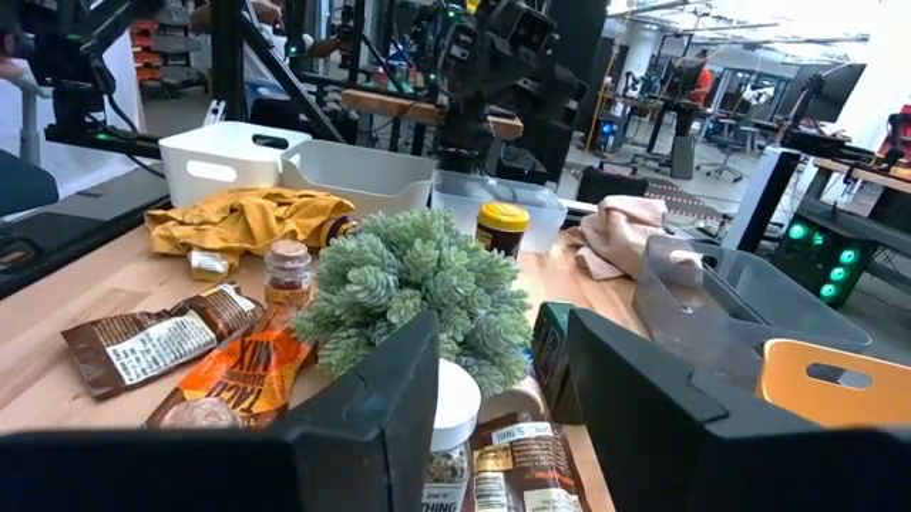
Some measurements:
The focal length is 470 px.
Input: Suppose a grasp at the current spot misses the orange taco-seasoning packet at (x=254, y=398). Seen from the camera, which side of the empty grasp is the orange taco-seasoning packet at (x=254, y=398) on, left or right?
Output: left
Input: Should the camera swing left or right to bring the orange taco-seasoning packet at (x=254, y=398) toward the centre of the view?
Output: left
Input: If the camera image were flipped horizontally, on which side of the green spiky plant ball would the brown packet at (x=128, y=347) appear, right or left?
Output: right
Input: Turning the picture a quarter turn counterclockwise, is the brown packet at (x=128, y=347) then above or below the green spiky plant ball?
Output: below
